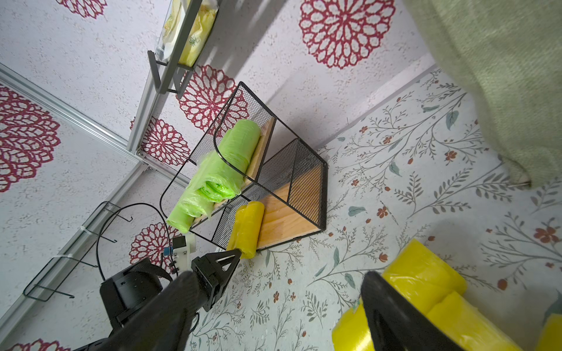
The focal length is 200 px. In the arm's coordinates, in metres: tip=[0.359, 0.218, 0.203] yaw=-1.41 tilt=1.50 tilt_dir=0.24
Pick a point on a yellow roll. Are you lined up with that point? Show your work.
Yellow roll: pixel (420, 275)
Where the gripper would land, going straight down: below the image
Gap right in the image ~ 0.023 m
Gap up in the image ~ 0.050 m
Image right, in the arm's axes = (cos(yaw), sin(yaw)) = (cos(-1.41), sin(-1.41)) = (0.160, -0.987)
Image up, in the arm's axes = (-sin(yaw), cos(yaw)) = (0.987, 0.160)
Move = gap right * image right + gap up * image up = 0.023 * (0.160, -0.987) + 0.050 * (0.987, 0.160) = (0.053, -0.015) m
Target = tip + move = (0.359, 0.218) + (0.053, -0.015) = (0.412, 0.203) m
Length of the move = sqrt(0.053**2 + (-0.015)**2) = 0.055 m
Lined up (within 0.02 m)? 0.055 >= 0.02, so no
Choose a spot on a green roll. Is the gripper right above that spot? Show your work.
Green roll: pixel (178, 220)
Where the gripper would land, going straight down: below the image
Gap right in the image ~ -0.317 m
Gap up in the image ~ 0.259 m
Image right, in the arm's axes = (cos(yaw), sin(yaw)) = (cos(-1.41), sin(-1.41)) = (0.160, -0.987)
Image up, in the arm's axes = (-sin(yaw), cos(yaw)) = (0.987, 0.160)
Move = gap right * image right + gap up * image up = -0.317 * (0.160, -0.987) + 0.259 * (0.987, 0.160) = (0.205, 0.354) m
Target = tip + move = (0.359, 0.218) + (0.205, 0.354) = (0.564, 0.572) m
Length of the move = sqrt(0.205**2 + 0.354**2) = 0.409 m
Lined up (within 0.02 m)? 0.409 >= 0.02, so no
